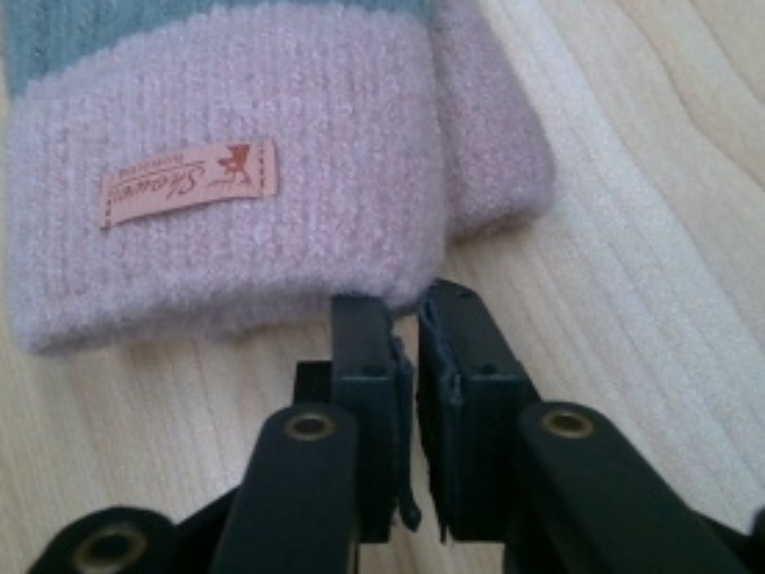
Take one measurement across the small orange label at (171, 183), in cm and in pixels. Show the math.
Actual span ≈ 3.3 cm
Edge pixels: (101, 198), (274, 162)
Span in the image = √((274 − 101)² + (198 − 162)²) = 177 px
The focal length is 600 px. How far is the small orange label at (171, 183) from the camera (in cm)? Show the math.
Depth = focal length × actual span ÷ span in the image = 600 × 3.3 ÷ 177 = 11.2 cm
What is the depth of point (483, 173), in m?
0.121
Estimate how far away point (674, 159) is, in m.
0.127
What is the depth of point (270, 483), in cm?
6.0
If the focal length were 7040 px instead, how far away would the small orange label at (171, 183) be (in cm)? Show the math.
Depth = focal length × actual span ÷ span in the image = 7040 × 3.3 ÷ 177 = 131.3 cm
